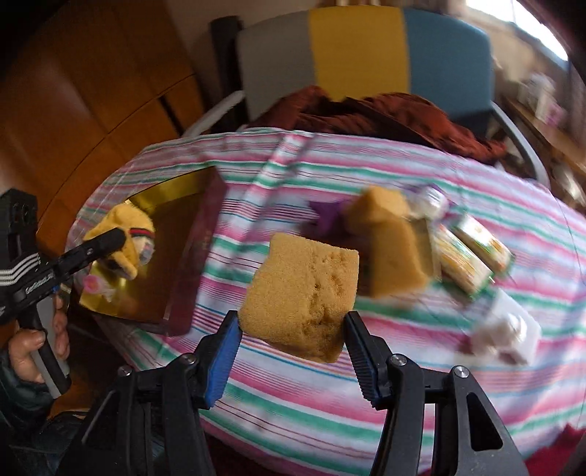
[request] Between pixel column 367, row 419 and pixel column 261, row 283, which is at greater depth?
Options: pixel column 261, row 283 | pixel column 367, row 419
[reply] pixel column 367, row 419
[request] Pixel column 405, row 233 — depth?
Options: 0.207 m | 0.928 m | 0.438 m
[reply] 0.207 m
[request] what's the real distance pixel column 367, row 419 to pixel column 356, row 177
Options: 0.333 m | 0.598 m | 1.075 m | 1.932 m
[reply] 0.333 m
[request] What's the depth to pixel column 278, row 307?
Options: 0.113 m | 0.076 m | 0.246 m | 0.167 m
[reply] 0.113 m
